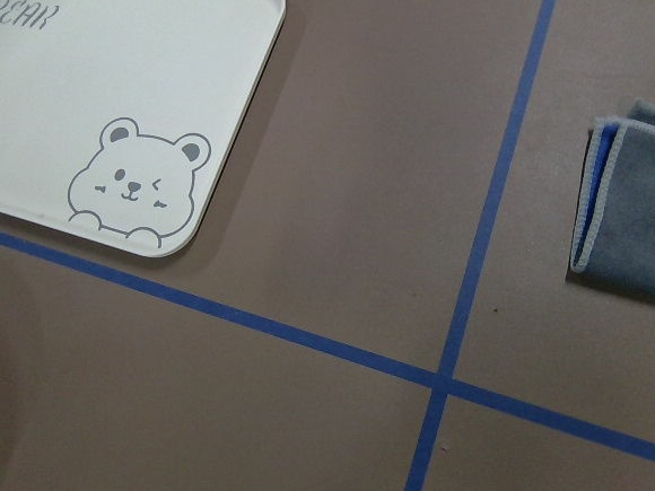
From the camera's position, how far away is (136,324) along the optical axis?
390mm

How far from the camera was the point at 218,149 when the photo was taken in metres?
0.423

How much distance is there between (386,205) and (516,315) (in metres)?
0.118

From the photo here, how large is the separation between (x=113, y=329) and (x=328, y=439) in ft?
0.591

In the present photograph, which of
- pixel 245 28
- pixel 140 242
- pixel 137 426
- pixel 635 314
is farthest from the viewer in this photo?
pixel 245 28

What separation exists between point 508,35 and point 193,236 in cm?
29.5

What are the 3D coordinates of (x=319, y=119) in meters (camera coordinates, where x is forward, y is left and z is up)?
(0.418, 0.007, 0.102)

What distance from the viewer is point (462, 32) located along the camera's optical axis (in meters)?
0.421

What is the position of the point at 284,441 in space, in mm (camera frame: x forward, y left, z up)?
(347, 29, -130)

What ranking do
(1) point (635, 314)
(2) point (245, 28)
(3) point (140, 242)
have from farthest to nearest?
(2) point (245, 28)
(3) point (140, 242)
(1) point (635, 314)

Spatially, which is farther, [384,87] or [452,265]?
[384,87]

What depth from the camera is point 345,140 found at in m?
0.408

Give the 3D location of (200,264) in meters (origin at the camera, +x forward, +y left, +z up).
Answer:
(0.396, 0.096, -0.015)

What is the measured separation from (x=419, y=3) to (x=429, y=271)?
23.3cm

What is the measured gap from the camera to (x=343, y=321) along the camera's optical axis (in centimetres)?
36.5

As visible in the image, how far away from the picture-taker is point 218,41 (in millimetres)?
458

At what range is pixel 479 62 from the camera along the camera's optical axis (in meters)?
0.409

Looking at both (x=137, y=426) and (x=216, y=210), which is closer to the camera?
(x=137, y=426)

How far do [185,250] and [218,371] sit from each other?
9.7 centimetres

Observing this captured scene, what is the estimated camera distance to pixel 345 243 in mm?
382

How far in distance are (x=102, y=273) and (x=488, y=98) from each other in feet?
1.076

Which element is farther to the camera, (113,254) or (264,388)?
(113,254)

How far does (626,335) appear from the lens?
0.332m
